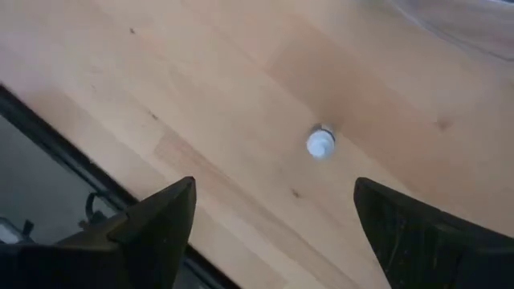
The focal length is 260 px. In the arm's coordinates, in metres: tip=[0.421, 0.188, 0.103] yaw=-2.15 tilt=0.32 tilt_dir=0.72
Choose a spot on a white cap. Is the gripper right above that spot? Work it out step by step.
White cap: pixel (320, 141)
Spot straight below the gripper: (305, 141)
Gap right in the picture ≈ 0.010 m
Gap up in the picture ≈ 0.003 m
Picture right, in the arm's axes = (cos(yaw), sin(yaw)) = (cos(-2.15), sin(-2.15)) = (-0.547, -0.837)
Picture up, in the arm's axes = (-sin(yaw), cos(yaw)) = (0.837, -0.547)
Move = gap right × picture right + gap up × picture up = 0.010 × (-0.547, -0.837) + 0.003 × (0.837, -0.547) = (-0.003, -0.010) m
New position = tip + move = (0.421, 0.188) + (-0.003, -0.010) = (0.418, 0.178) m
Distance to move = √((-0.003)² + (-0.010)²) = 0.010 m
Lined up (within 0.02 m)? 0.010 < 0.02, so yes
